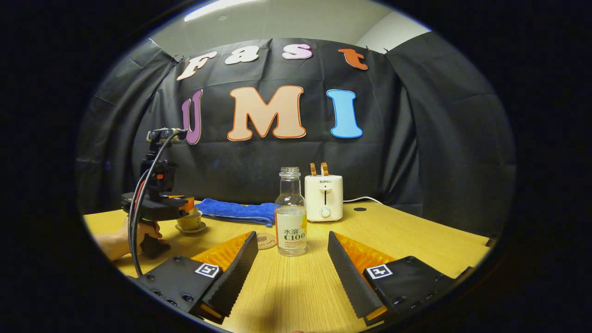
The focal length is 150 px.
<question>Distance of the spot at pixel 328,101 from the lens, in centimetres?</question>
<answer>65.2 cm</answer>
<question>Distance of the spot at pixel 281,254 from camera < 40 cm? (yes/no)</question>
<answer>Yes</answer>
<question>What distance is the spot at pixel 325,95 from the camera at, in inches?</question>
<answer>25.5 in</answer>
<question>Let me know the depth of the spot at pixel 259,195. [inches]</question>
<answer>27.3 in</answer>
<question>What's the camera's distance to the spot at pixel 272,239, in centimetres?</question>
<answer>33.7 cm</answer>
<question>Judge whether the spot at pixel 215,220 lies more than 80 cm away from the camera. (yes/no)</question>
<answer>No</answer>
